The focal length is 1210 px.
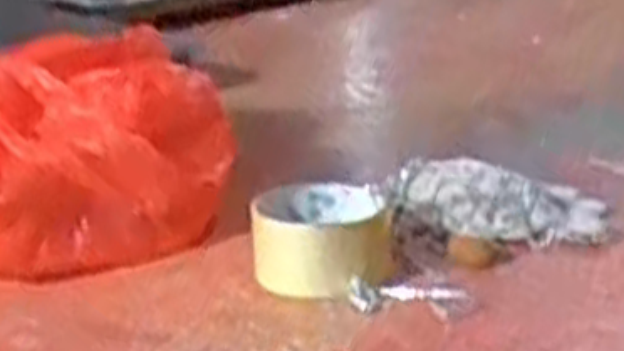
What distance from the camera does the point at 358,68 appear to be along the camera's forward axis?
142.5 cm

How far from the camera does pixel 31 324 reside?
2.239 feet

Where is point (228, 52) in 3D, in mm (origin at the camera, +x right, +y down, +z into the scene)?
(-103, -154, 1554)

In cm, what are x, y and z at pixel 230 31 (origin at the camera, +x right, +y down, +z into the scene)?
(-10.0, -17.9, 153.8)

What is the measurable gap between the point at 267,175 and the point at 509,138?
215 mm

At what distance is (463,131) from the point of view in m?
1.101

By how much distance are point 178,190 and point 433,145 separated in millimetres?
441

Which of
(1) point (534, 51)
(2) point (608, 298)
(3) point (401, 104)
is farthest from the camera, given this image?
(3) point (401, 104)

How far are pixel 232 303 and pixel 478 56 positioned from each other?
626 millimetres

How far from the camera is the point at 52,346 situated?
2.169ft

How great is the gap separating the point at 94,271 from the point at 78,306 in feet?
0.141

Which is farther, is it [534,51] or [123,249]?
[534,51]

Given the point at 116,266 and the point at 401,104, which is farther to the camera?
the point at 401,104

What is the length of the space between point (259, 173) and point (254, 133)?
3.7 centimetres

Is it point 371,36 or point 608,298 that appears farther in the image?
point 371,36

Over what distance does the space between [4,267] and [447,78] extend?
64.3 centimetres

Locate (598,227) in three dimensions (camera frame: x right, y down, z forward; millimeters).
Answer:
(185, 33, 772)

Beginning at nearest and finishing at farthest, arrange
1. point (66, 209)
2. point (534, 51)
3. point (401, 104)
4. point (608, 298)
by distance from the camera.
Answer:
point (608, 298), point (66, 209), point (534, 51), point (401, 104)

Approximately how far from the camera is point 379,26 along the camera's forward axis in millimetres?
1369

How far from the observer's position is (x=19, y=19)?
151.1cm

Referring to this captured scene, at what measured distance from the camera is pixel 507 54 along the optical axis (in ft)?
4.036

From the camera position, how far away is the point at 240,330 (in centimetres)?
63.9

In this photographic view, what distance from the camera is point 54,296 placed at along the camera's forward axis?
0.713 meters
